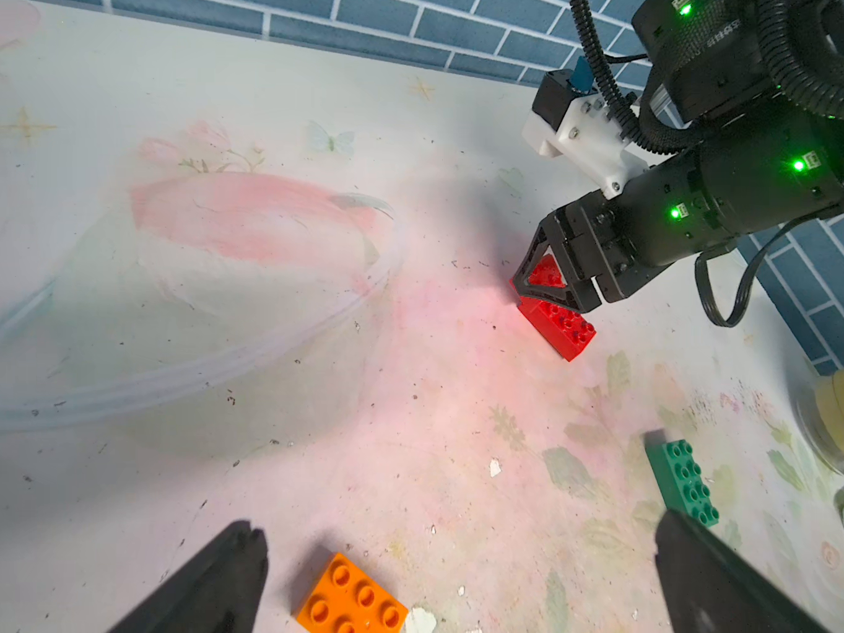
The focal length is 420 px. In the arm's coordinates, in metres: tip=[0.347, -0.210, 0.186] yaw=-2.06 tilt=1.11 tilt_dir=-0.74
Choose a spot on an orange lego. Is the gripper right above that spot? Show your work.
Orange lego: pixel (351, 606)
Where the gripper would land: (315, 556)
Offset right in the picture ≈ 0.018 m
Offset up in the picture ≈ -0.020 m
Picture right, in the arm's axes = (cos(yaw), sin(yaw)) = (cos(-2.06), sin(-2.06)) = (-0.470, -0.883)
Picture up, in the arm's axes = (-sin(yaw), cos(yaw)) = (0.883, -0.470)
Move = offset right · picture right + offset up · picture up = 0.018 · (-0.470, -0.883) + (-0.020) · (0.883, -0.470) = (-0.026, -0.006) m
Target = tip + move = (0.347, -0.210) + (-0.026, -0.006) = (0.321, -0.216) m
Distance to move = √((-0.026)² + (-0.006)²) = 0.027 m
Lined up (within 0.02 m)? 0.027 ≥ 0.02, so no
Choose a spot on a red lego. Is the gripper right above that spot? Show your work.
Red lego: pixel (566, 329)
Where the gripper would land: (315, 556)
Offset right in the picture ≈ 0.169 m
Offset up in the picture ≈ 0.151 m
Picture right, in the arm's axes = (cos(yaw), sin(yaw)) = (cos(-2.06), sin(-2.06)) = (-0.470, -0.883)
Picture up, in the arm's axes = (-sin(yaw), cos(yaw)) = (0.883, -0.470)
Move = offset right · picture right + offset up · picture up = 0.169 · (-0.470, -0.883) + 0.151 · (0.883, -0.470) = (0.054, -0.220) m
Target = tip + move = (0.347, -0.210) + (0.054, -0.220) = (0.401, -0.430) m
Distance to move = √(0.054² + (-0.220)²) = 0.227 m
Lined up (within 0.02 m)? 0.227 ≥ 0.02, so no
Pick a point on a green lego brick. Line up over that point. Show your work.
Green lego brick: pixel (685, 492)
Where the gripper would land: (315, 556)
Offset right in the picture ≈ 0.278 m
Offset up in the picture ≈ 0.045 m
Picture right, in the arm's axes = (cos(yaw), sin(yaw)) = (cos(-2.06), sin(-2.06)) = (-0.470, -0.883)
Picture up, in the arm's axes = (-sin(yaw), cos(yaw)) = (0.883, -0.470)
Move = offset right · picture right + offset up · picture up = 0.278 · (-0.470, -0.883) + 0.045 · (0.883, -0.470) = (-0.091, -0.267) m
Target = tip + move = (0.347, -0.210) + (-0.091, -0.267) = (0.256, -0.477) m
Distance to move = √((-0.091)² + (-0.267)²) = 0.282 m
Lined up already (within 0.02 m)? 0.282 ≥ 0.02, so no
